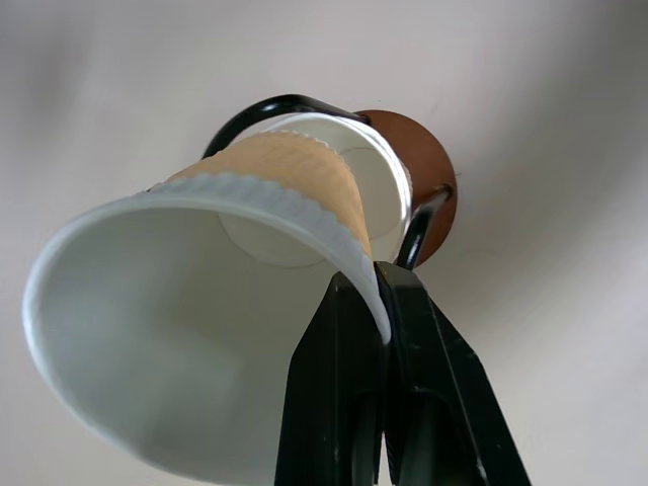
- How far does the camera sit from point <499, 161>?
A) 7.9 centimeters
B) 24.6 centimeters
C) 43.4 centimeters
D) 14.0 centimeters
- B) 24.6 centimeters
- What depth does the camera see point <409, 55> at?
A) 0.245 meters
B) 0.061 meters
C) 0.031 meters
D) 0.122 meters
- A) 0.245 meters
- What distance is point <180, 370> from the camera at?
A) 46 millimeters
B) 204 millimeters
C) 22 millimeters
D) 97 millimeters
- D) 97 millimeters
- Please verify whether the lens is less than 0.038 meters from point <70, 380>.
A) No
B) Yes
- A) No
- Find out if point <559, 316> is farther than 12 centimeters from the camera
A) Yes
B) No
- A) Yes
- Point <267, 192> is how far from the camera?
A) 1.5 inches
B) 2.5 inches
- B) 2.5 inches
